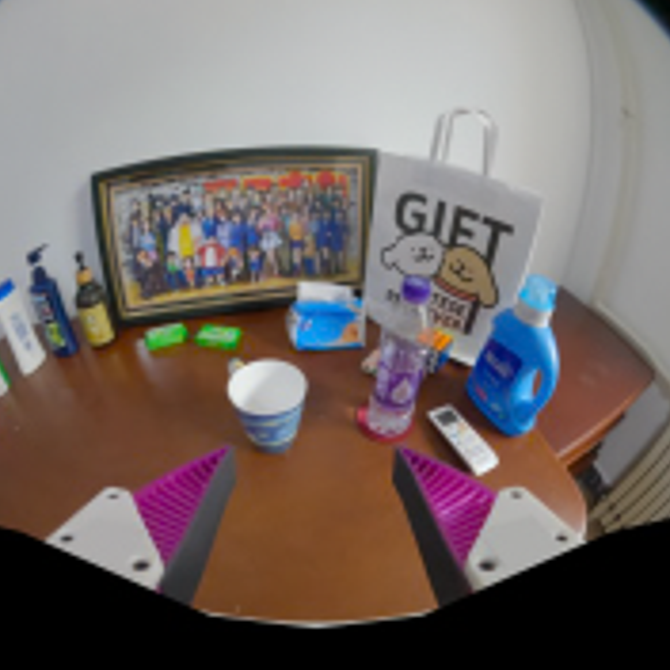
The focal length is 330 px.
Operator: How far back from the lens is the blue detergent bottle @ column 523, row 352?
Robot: around 16.4 in
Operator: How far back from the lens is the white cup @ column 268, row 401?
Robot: around 17.0 in
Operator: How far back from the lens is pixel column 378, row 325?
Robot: around 27.7 in
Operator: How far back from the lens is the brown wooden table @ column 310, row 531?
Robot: around 13.7 in
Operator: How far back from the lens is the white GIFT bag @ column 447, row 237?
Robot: around 20.6 in
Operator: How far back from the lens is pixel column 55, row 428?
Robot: around 15.4 in
